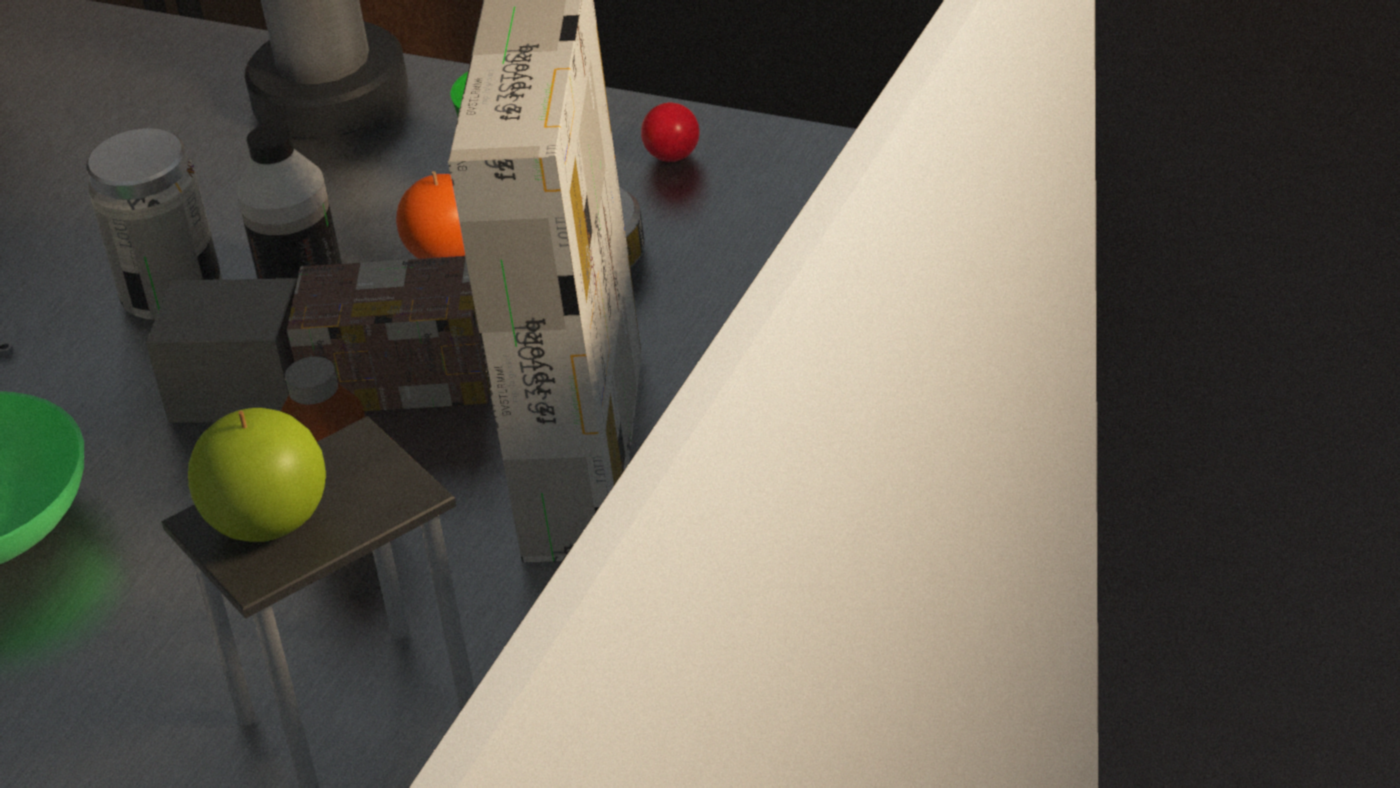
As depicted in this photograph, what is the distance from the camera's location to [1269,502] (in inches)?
116.38

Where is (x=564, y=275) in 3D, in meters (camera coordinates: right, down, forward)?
(-0.076, -0.067, 1.544)

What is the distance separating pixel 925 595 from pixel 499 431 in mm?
329

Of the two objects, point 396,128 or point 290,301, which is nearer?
point 290,301

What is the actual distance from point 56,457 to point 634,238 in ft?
1.37

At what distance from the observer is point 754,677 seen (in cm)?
151.1

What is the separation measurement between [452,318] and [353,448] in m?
0.24

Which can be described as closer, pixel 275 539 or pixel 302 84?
pixel 275 539

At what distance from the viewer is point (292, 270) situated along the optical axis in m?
1.88

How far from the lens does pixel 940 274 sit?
1.68 metres

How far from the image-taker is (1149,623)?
9.290ft

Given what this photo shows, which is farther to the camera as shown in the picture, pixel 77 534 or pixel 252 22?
pixel 252 22

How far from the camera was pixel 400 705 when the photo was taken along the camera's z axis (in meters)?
1.60

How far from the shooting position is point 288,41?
2.05 m

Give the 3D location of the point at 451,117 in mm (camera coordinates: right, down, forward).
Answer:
(-188, -209, 2083)

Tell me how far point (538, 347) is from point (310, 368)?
0.17m

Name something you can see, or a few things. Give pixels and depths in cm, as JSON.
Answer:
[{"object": "bottle", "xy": [284, 207], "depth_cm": 185.1}]

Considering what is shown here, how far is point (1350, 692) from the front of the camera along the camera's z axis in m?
2.73
